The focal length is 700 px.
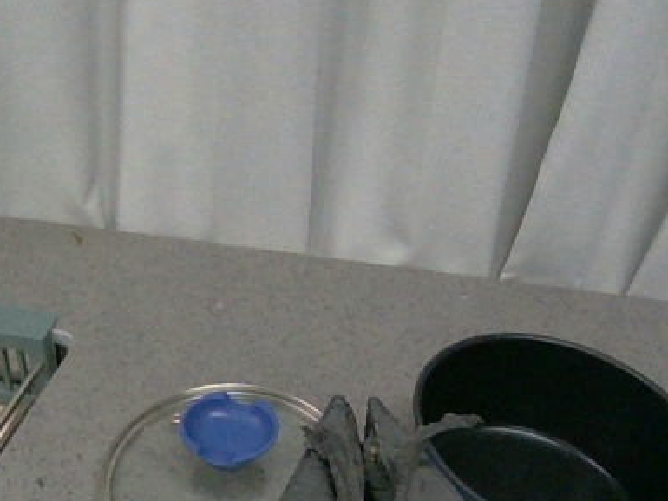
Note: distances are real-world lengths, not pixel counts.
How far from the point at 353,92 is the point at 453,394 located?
0.304 m

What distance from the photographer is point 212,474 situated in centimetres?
45.1

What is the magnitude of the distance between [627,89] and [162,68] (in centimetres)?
40.4

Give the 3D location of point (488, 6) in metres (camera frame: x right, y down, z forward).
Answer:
(0.124, -0.197, 0.582)

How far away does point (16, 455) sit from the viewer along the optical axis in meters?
0.451

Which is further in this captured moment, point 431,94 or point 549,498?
point 431,94

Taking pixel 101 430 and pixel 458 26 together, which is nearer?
pixel 101 430

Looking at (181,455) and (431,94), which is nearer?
(181,455)

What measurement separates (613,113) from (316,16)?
0.264 m

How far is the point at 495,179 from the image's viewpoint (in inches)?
25.85

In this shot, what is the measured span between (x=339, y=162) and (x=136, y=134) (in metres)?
0.201

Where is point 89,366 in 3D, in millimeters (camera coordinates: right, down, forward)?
(-196, 93, 538)

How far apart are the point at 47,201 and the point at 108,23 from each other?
0.667ft

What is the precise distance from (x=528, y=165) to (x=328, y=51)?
21.2 centimetres

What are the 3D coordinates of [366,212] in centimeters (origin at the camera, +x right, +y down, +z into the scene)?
(3.2, -3.7, 70.2)

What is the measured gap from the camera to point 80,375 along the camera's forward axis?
529mm

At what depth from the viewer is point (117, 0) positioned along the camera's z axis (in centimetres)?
62.0

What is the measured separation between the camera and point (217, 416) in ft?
1.428

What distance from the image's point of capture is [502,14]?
58.4 cm

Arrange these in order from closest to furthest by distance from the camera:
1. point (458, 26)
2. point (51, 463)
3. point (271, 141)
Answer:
point (51, 463) → point (458, 26) → point (271, 141)

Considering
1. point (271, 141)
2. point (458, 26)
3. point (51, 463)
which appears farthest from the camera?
point (271, 141)

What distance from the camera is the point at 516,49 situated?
597 mm

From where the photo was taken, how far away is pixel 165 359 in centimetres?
55.5
